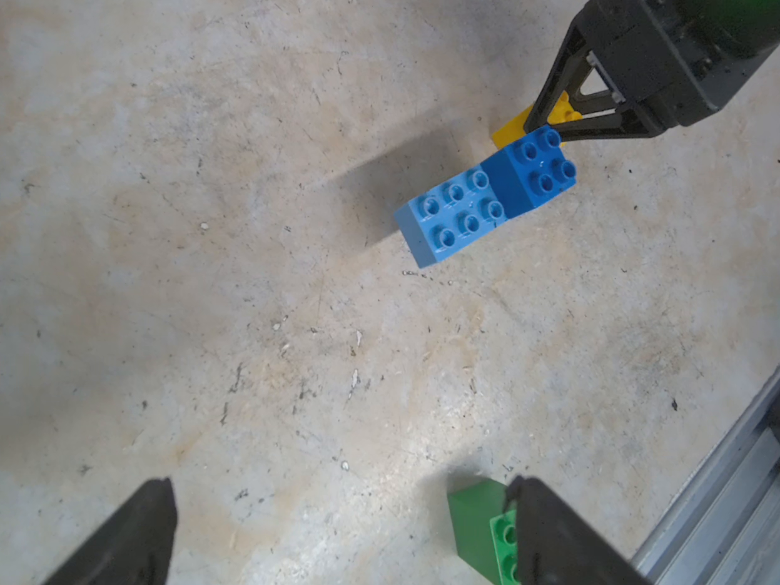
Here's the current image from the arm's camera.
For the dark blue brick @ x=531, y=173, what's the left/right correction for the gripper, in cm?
9.8 centimeters to the right, roughly.

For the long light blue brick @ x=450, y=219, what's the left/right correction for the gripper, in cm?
5.9 centimeters to the right, roughly.

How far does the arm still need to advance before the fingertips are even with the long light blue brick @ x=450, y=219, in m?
About 0.125 meters, forward only.

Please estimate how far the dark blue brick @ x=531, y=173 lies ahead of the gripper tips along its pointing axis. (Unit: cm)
Roughly 13.3 centimeters.

